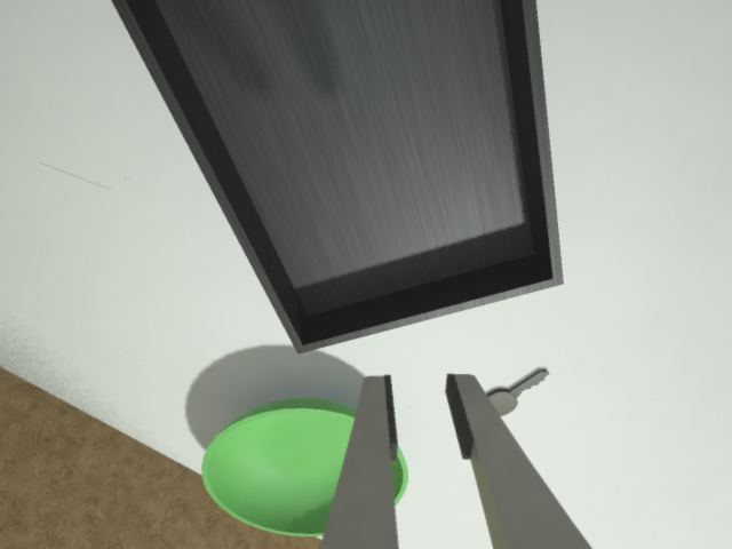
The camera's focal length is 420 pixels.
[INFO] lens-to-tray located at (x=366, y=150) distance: 17.4 cm
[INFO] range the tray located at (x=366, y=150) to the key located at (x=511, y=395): 16.5 cm
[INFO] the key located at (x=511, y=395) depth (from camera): 24.7 cm
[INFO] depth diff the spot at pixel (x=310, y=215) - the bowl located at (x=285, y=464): -8.6 cm
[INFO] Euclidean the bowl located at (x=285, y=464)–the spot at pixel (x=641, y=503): 26.0 cm
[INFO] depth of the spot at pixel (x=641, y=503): 31.0 cm
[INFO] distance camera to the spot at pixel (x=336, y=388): 24.6 cm
